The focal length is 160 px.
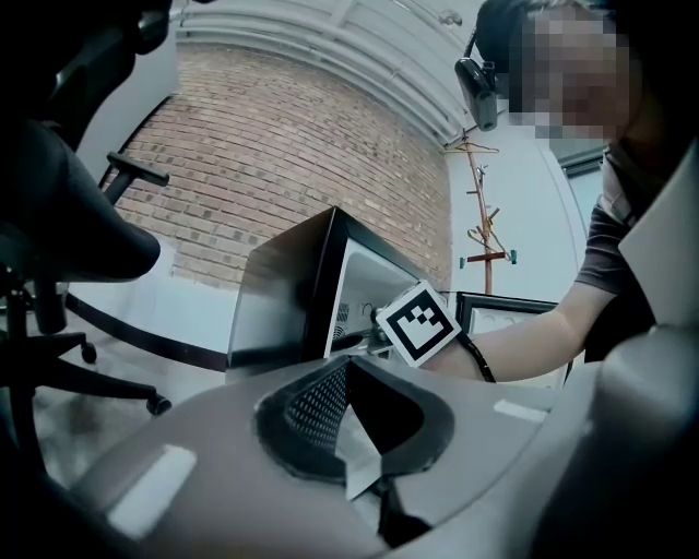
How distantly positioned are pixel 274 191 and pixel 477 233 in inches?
39.41

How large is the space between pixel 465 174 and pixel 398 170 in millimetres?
957

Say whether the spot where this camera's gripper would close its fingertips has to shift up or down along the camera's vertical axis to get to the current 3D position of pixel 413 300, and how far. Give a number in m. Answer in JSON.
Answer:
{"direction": "up", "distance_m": 0.031}

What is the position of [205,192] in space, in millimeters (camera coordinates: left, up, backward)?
(673, 402, -580)

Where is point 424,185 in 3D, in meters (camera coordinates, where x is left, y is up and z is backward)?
(-0.688, 0.854, -1.322)

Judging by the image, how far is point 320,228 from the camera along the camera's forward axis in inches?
5.28

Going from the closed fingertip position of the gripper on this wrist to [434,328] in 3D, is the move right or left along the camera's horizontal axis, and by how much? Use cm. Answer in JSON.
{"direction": "right", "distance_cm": 7.3}

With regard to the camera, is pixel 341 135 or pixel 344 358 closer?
pixel 344 358

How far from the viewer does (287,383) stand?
0.07 metres

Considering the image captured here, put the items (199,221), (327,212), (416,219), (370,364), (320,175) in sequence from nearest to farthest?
(370,364)
(327,212)
(199,221)
(320,175)
(416,219)

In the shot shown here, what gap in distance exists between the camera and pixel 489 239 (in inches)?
25.70

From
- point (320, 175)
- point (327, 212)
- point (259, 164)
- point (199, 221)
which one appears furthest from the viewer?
point (320, 175)

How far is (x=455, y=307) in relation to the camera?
1.196 feet

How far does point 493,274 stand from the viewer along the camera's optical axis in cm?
108.3

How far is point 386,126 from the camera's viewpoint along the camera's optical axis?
3.845ft

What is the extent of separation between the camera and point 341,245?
13.2 cm

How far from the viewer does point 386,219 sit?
3.485 ft

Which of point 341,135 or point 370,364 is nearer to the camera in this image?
point 370,364

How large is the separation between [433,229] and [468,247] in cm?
39.5

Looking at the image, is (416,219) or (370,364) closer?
(370,364)

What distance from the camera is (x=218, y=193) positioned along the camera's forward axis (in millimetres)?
611

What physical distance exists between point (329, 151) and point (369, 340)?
1.14 m

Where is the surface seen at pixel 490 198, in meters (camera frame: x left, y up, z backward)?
(-1.300, 0.735, -1.152)

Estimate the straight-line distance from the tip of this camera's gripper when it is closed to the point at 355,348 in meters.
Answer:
0.07

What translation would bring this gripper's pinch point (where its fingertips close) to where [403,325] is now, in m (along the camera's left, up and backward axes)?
(-0.044, 0.008, -0.039)

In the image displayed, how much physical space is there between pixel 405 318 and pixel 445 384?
8.7 cm

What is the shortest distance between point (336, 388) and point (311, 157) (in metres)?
1.10
